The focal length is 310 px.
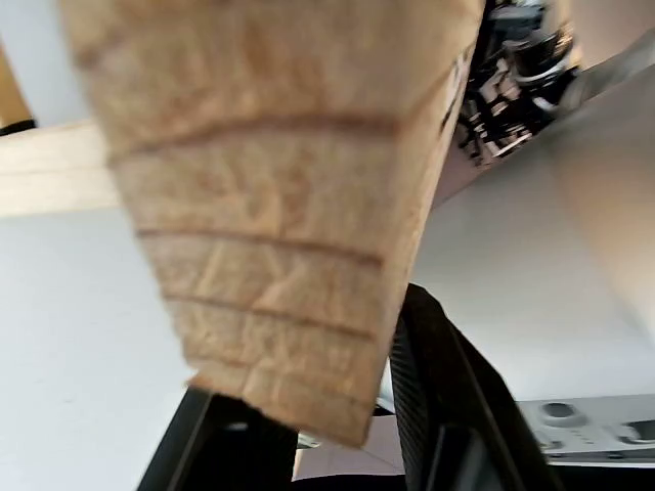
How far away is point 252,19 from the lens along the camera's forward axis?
0.049 m

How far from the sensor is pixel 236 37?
0.051m

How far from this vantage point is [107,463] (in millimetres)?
165

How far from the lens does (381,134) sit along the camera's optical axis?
0.050 m

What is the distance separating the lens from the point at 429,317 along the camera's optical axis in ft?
0.231

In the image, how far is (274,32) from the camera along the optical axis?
0.049m

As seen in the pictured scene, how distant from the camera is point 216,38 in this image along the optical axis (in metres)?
0.052

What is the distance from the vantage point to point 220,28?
5.1 centimetres

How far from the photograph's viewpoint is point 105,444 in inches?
6.62

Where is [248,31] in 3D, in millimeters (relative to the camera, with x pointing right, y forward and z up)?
(-14, 50, 38)
